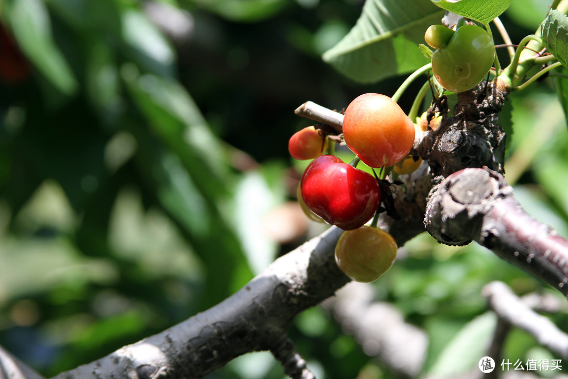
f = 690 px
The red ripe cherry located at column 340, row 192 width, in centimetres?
Best guess: 2.3 cm.

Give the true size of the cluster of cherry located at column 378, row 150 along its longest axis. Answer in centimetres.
Looks like 7.4 cm.

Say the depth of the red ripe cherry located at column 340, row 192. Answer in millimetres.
Estimated at 187 mm.

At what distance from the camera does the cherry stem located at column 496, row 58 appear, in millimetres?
Its depth is about 186 mm.

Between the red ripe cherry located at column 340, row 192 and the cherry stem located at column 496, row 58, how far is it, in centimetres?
Straight line: 5.6 cm.

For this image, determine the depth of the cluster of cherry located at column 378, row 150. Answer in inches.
7.2 in.

